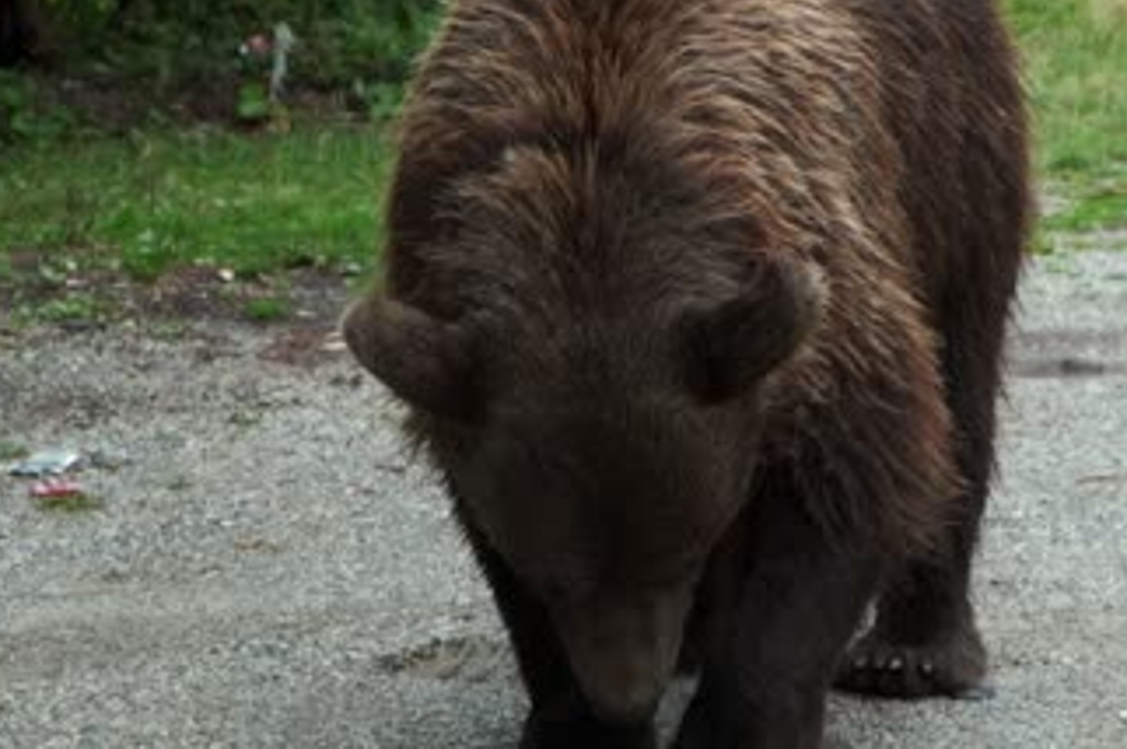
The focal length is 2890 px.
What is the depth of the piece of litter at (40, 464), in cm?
843.0
